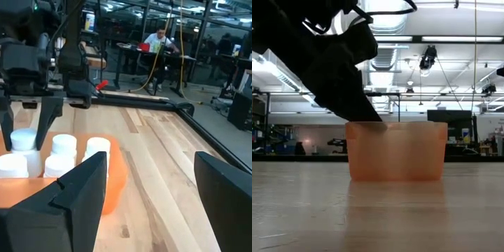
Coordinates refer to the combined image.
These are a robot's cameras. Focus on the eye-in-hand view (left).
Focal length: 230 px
Which is the closer of the two, the person at (157, 38) or the point at (133, 108)?
Answer: the point at (133, 108)
Which is the closer of the two, the point at (47, 104) or the point at (172, 23)?
Answer: the point at (47, 104)
Which is the closer of the two, the point at (132, 145) or the point at (40, 115)?
Answer: the point at (40, 115)
Which is the closer of the two, the point at (135, 110) or the point at (34, 59)?
Answer: the point at (34, 59)
Could you work out the distance between the point at (172, 23) and the person at (157, 38)?
Answer: 70.9 centimeters
Distance, the point at (34, 59) to the point at (135, 110)?
Answer: 49.0 centimeters
how far away is the point at (133, 108) from the point at (132, 145)
Answer: 27.1 centimeters
